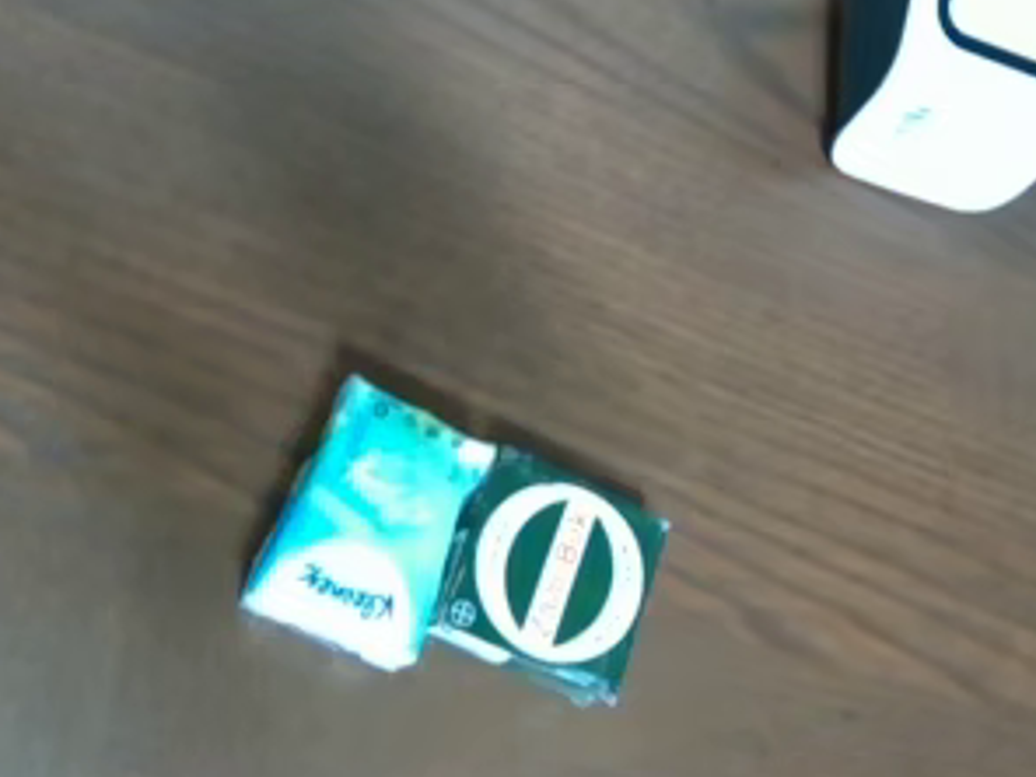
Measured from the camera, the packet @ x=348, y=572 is 33 centimeters away.
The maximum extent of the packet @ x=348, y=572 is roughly 7 centimeters.
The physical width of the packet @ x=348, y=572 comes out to 5 centimeters.
